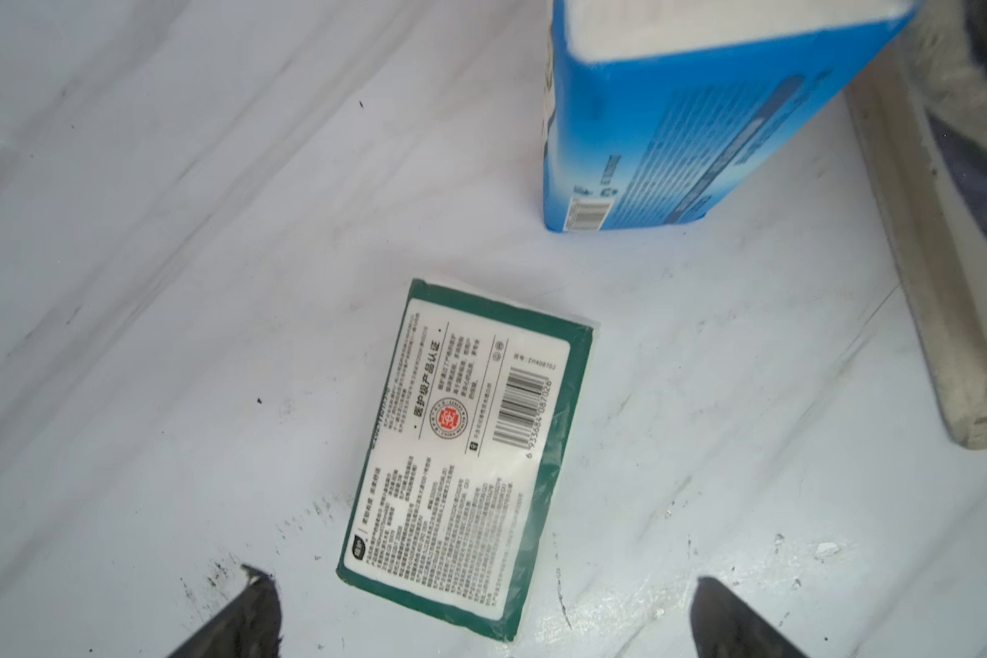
If this photo were rotated a quarter turn clockwise, would the barcode near column 522, row 408 end up above or below the blue pack near column 672, row 131?
Options: below | above
Answer: above
If the blue pack near column 672, row 131 rolls and bumps the barcode near column 522, row 408, does the barcode near column 522, row 408 get pushed left or right as the camera sees it?
Options: left | right
Answer: left
Reading the image line by line, starting at the top like a page of text, which of the barcode near column 522, row 408 or the blue pack near column 672, row 131 comes earlier?
Options: the barcode | the blue pack
Answer: the blue pack
